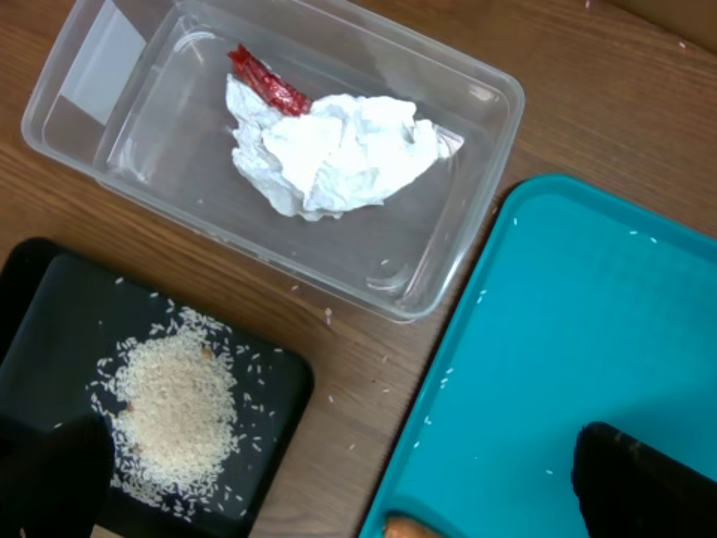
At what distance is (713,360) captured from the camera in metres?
0.429

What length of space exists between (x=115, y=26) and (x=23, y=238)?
0.671 feet

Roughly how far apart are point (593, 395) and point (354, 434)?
8.26 inches

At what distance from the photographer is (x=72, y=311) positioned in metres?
0.416

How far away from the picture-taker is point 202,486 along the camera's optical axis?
0.408 meters

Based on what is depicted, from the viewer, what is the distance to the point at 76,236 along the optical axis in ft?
1.397

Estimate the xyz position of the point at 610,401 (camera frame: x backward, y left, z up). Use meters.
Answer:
(-0.424, -0.218, -0.115)

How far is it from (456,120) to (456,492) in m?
0.321

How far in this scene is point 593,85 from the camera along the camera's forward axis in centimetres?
44.9

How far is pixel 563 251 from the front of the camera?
1.419 ft

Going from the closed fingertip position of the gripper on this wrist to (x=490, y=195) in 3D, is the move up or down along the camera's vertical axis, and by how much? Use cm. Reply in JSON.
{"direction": "up", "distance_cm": 8.5}

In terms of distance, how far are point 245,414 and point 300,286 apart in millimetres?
120

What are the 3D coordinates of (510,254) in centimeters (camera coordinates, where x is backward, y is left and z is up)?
(-43.1, -13.3, 1.3)

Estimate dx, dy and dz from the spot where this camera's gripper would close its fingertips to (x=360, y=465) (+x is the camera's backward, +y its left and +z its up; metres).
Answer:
(-0.322, -0.005, -0.135)

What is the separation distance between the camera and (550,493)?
41.7 centimetres

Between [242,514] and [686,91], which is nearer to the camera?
[242,514]

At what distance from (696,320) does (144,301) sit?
0.486 metres

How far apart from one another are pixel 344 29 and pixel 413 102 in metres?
0.091

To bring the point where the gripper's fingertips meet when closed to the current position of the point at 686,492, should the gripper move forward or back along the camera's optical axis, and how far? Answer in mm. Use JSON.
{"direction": "back", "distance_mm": 27}

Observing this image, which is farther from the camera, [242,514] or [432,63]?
[242,514]

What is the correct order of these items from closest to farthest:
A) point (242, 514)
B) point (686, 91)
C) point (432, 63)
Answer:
point (432, 63), point (242, 514), point (686, 91)

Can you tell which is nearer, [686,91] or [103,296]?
[103,296]

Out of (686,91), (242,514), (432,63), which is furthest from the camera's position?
(686,91)

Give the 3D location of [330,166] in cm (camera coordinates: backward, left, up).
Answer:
(-38.6, 2.2, 8.1)

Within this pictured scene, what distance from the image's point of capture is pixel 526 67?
0.449m

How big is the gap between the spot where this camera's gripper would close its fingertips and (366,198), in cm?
31.9

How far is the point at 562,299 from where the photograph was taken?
1.408ft
